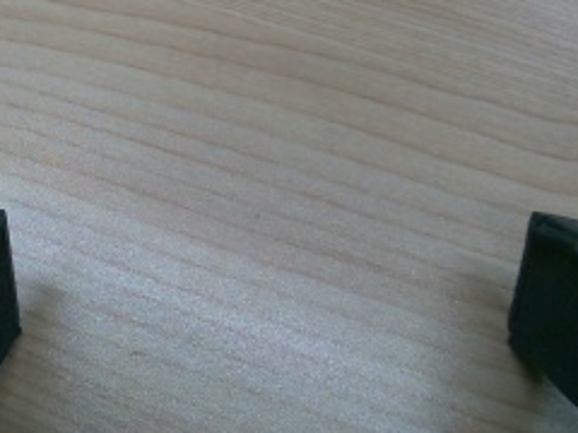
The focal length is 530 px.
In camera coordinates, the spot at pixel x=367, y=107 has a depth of 0.121m.
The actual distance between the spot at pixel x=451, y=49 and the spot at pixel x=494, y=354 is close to 0.071m.
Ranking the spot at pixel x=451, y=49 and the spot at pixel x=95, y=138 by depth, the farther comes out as the spot at pixel x=451, y=49.
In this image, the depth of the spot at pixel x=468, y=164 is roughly 0.118m.
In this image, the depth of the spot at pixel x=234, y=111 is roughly 0.117m.
